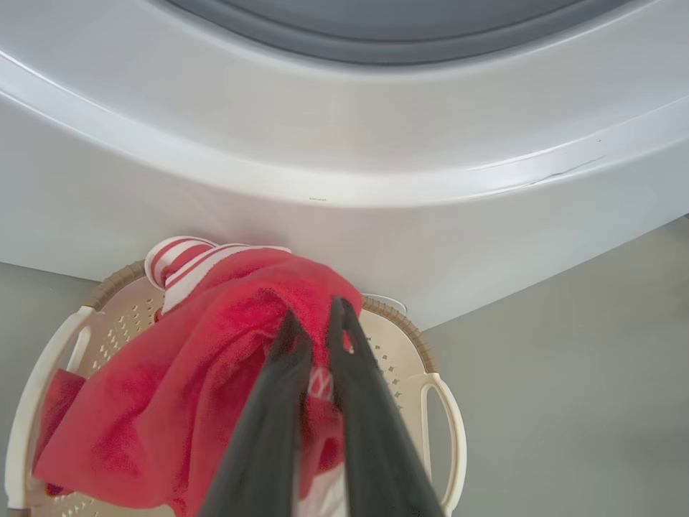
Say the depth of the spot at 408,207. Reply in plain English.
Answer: Measured from the camera, the spot at 408,207 is 0.248m away.
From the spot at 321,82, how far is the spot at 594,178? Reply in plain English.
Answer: The direct distance between the spot at 321,82 and the spot at 594,178 works out to 0.175m.
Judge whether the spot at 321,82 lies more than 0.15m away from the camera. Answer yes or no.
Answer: Yes
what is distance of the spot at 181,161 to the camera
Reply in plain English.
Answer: The spot at 181,161 appears at a camera distance of 0.208m.
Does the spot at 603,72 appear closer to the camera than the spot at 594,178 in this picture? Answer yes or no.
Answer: Yes
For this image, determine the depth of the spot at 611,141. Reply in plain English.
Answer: The range from the camera to the spot at 611,141 is 0.198m.
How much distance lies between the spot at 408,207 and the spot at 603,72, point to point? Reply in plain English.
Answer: A string stretched from the spot at 408,207 to the spot at 603,72 would measure 0.122m.
